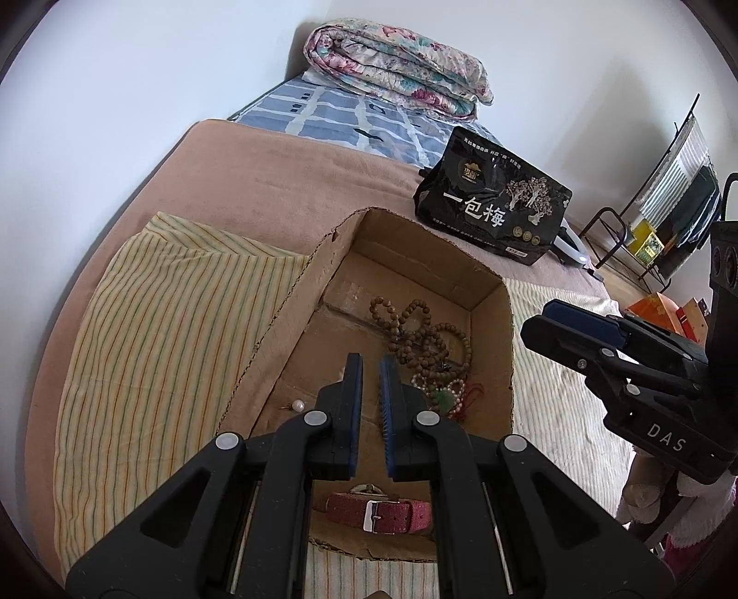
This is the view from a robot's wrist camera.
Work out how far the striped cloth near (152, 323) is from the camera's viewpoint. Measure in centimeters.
Estimated at 18.2 centimeters.
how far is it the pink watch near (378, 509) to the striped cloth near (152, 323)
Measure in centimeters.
The distance is about 21.2 centimeters.
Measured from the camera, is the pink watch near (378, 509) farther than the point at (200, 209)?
No.
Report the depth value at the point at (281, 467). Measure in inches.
Depth: 2.3 inches.
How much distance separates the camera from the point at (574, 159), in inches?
Roughly 57.2 inches from the viewpoint.
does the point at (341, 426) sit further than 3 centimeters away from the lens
Yes.
